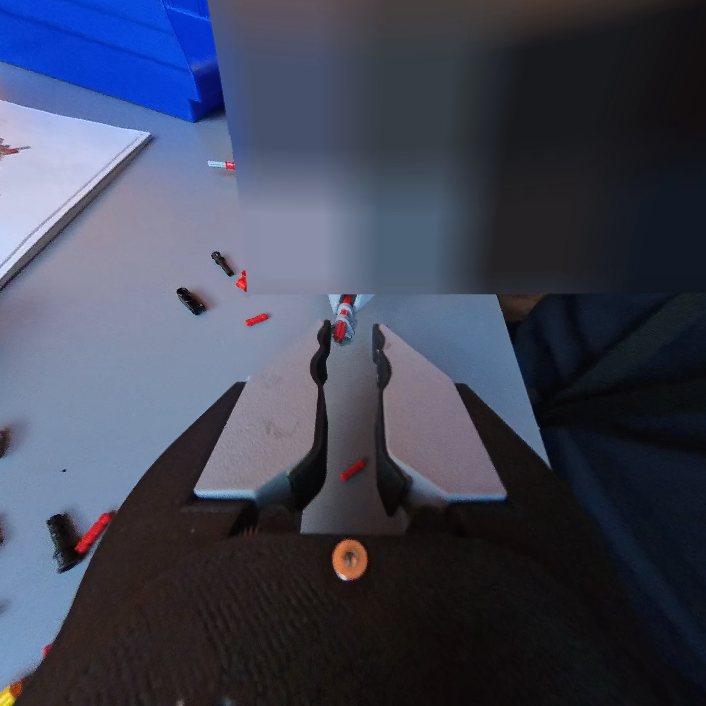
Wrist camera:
Between the booklet seen at (57,183) and the red pin seen at (352,469), the greater distance from the camera belongs to the booklet.
The distance from the spot at pixel (441,411) to the spot at pixel (15,435) is 20.8 cm.
Checking the blue bin seen at (114,57) against the spot at pixel (441,411), the farther from the camera turns out to be the blue bin seen at (114,57).
From the viewpoint of this photo, the spot at pixel (183,333) is 19.8 cm away.
Depth-wise, of the spot at pixel (73,469) and the spot at pixel (309,474), the nearer is the spot at pixel (309,474).
The estimated distance from the red pin seen at (352,469) to the blue bin seen at (114,57) is 48.0 cm.
Of the spot at pixel (274,440) and the spot at pixel (15,435), the lower depth value goes to the spot at pixel (274,440).
Measured from the camera, the spot at pixel (193,104) is 33.8 cm away.
